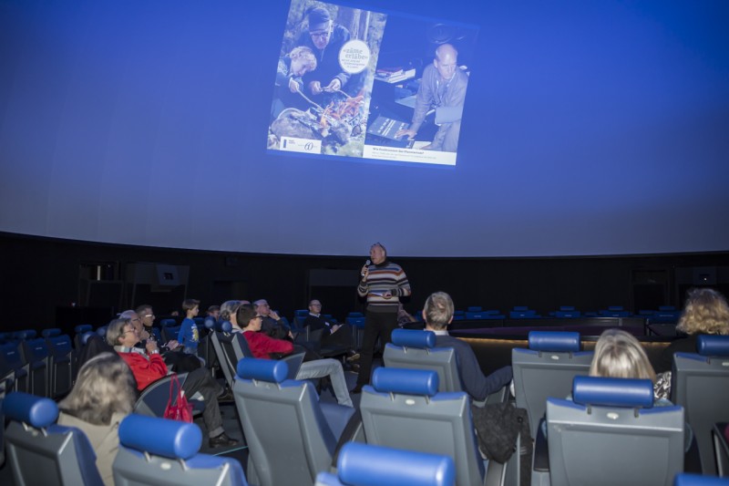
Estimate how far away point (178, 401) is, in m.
3.650
